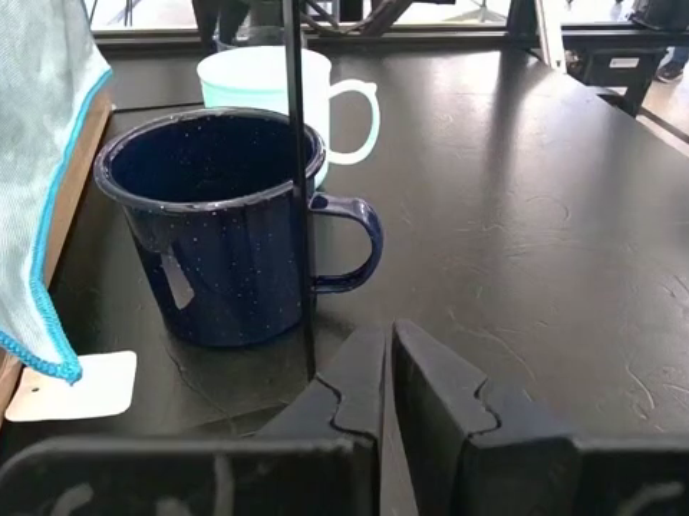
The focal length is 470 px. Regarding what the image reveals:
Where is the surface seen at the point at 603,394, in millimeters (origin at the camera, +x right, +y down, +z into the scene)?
(124, 66, 220)

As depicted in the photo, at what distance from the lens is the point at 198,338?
0.768 feet

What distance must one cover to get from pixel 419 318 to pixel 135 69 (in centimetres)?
50.8

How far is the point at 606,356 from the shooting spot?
0.780 feet

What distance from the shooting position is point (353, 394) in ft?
0.224

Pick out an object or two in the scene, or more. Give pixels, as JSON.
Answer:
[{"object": "white tag", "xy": [76, 386]}]

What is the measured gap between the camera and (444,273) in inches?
11.23

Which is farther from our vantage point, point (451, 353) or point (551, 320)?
point (551, 320)

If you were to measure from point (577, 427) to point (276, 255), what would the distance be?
156 mm

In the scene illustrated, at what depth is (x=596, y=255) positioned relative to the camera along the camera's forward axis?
301 millimetres

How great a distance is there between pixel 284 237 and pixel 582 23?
0.750 meters

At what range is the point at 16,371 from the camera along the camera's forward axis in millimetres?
217

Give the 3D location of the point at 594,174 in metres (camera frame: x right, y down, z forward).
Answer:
(0.208, -0.070, 0.384)

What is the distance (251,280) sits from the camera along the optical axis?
0.210 metres

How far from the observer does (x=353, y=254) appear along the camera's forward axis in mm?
300

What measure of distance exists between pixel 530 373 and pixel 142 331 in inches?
7.88

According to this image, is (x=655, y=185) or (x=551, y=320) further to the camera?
(x=655, y=185)

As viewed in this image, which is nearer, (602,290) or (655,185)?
(602,290)
